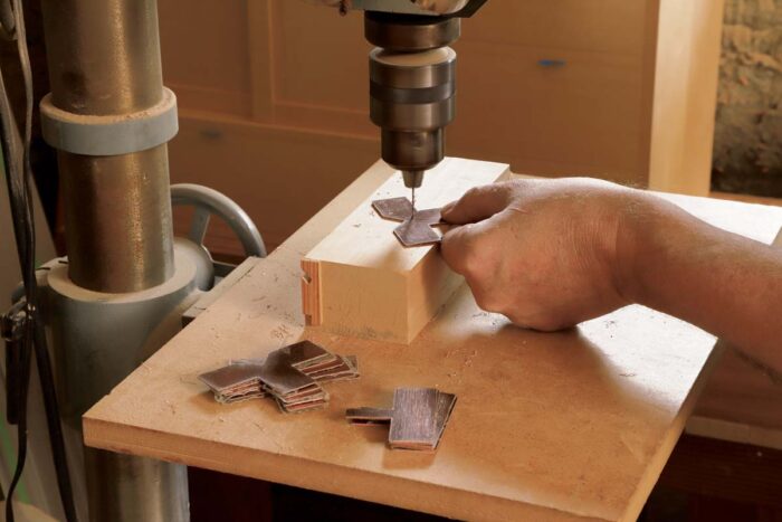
The wooden block has a depth from the camera of 4.5 feet.
Between the tarnished copper piece at (283, 377) and the chrome machine part at (411, 87), the distance is 0.7 feet.
From where the picture was taken, the tarnished copper piece at (283, 377) is about 4.3 feet away.
The camera is separated from the chrome machine part at (411, 87) by 4.4 feet.
In this image, the depth of point (146, 253) is roughly 4.7 feet.
